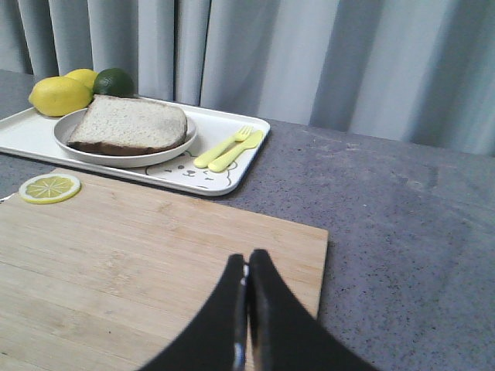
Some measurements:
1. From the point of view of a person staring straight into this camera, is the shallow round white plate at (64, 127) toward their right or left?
Right.
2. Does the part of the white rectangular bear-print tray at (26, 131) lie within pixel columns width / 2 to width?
No.
